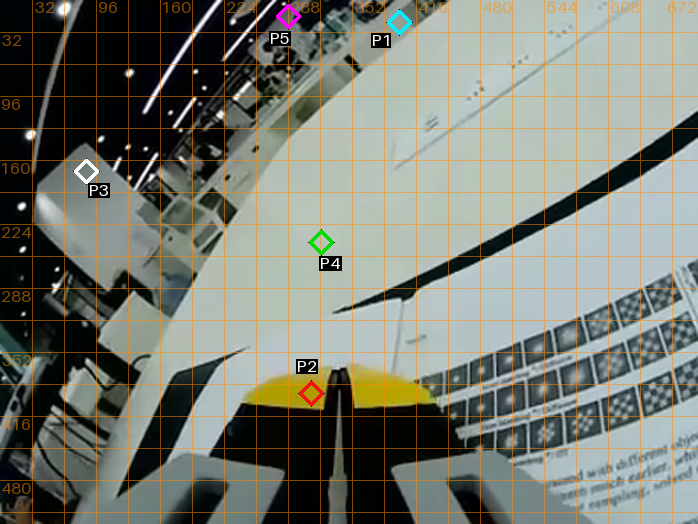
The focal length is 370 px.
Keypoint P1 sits 5.7 ft from the camera.
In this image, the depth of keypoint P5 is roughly 15.7 ft.
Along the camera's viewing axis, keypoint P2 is 0.3 ft out.
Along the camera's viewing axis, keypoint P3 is 12.3 ft out.
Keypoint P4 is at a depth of 1.0 ft.
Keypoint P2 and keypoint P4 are 0.7 ft apart.
